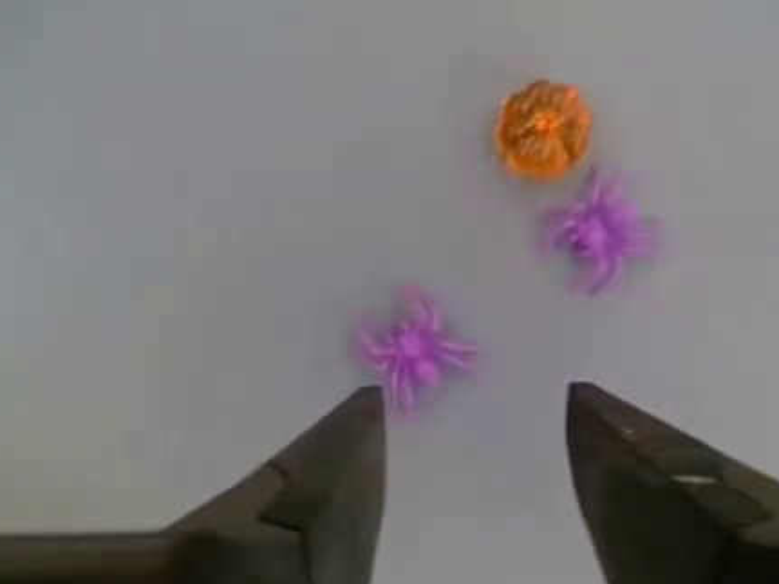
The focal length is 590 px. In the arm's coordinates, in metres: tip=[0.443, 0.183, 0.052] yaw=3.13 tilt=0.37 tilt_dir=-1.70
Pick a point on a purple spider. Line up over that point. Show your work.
Purple spider: pixel (405, 349)
Going straight down, the gripper lands at: (448, 392)
Gap right in the image ≈ -0.011 m
Gap up in the image ≈ 0.012 m
Image right, in the arm's axes = (cos(yaw), sin(yaw)) = (cos(3.13), sin(3.13)) = (-1.000, 0.012)
Image up, in the arm's axes = (-sin(yaw), cos(yaw)) = (-0.012, -1.000)
Move = gap right * image right + gap up * image up = -0.011 * (-1.000, 0.012) + 0.012 * (-0.012, -1.000) = (0.011, -0.012) m
New position = tip + move = (0.443, 0.183) + (0.011, -0.012) = (0.454, 0.171) m
Distance to move = sqrt(0.011^2 + (-0.012)^2) = 0.016 m
Lined up to begin with (within 0.02 m)? 0.016 < 0.02, so yes
